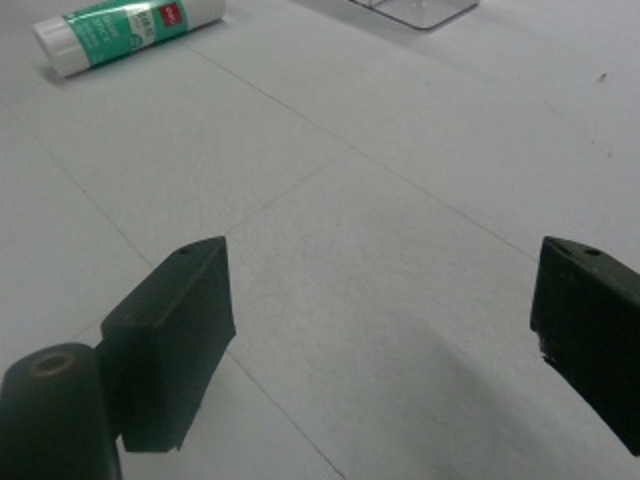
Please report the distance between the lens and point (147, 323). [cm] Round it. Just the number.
7

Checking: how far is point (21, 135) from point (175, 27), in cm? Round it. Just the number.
10

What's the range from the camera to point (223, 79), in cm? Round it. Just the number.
22

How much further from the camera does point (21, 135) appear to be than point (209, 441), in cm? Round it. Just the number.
9

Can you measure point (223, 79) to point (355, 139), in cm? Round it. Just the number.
8

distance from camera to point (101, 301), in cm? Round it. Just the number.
15

